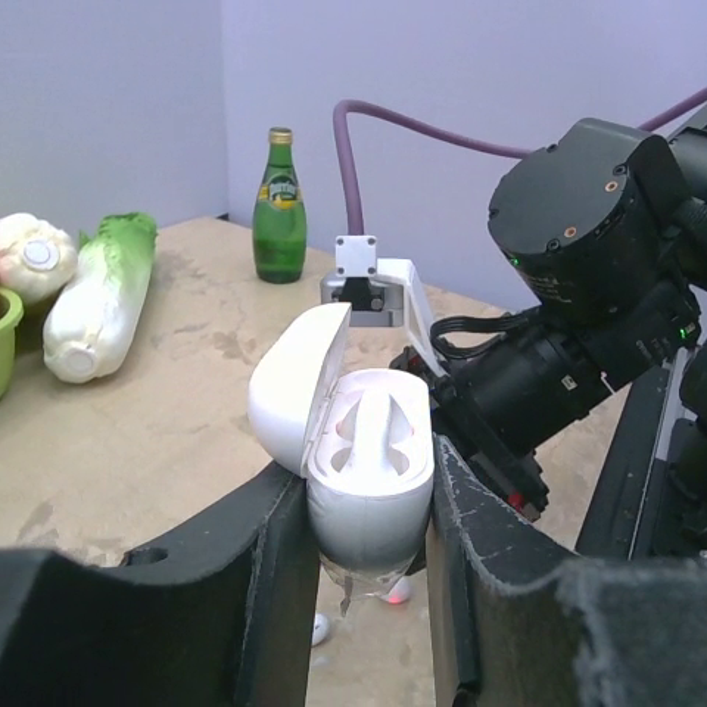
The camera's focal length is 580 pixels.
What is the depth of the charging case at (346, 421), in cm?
11.7
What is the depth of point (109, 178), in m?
0.76
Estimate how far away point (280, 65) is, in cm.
81.8
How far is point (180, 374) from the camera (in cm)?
54.8
